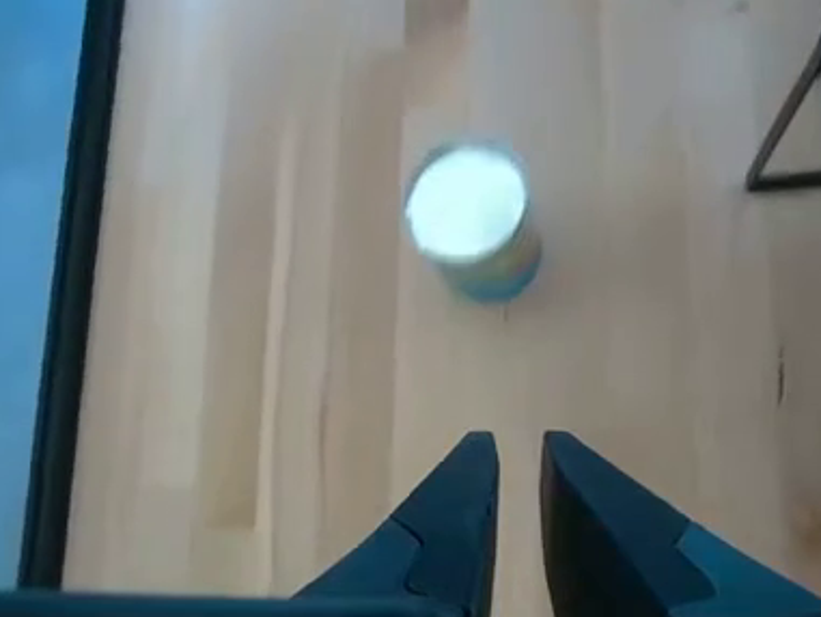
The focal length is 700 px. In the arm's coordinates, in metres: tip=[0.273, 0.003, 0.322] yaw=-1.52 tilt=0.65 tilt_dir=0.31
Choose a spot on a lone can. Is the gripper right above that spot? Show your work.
Lone can: at (470, 218)
Going straight down, the gripper lands at: (574, 516)
Offset right in the picture ≈ -0.044 m
Offset up in the picture ≈ 0.151 m
Picture right, in the arm's axes = (cos(yaw), sin(yaw)) = (cos(-1.52), sin(-1.52)) = (0.051, -0.999)
Picture up, in the arm's axes = (-sin(yaw), cos(yaw)) = (0.999, 0.051)
Move = offset right × picture right + offset up × picture up = -0.044 × (0.051, -0.999) + 0.151 × (0.999, 0.051) = (0.149, 0.052) m
Target = tip + move = (0.273, 0.003) + (0.149, 0.052) = (0.422, 0.055) m
Length of the move = √(0.149² + 0.052²) = 0.158 m
Lined up (within 0.02 m)? 0.158 ≥ 0.02, so no
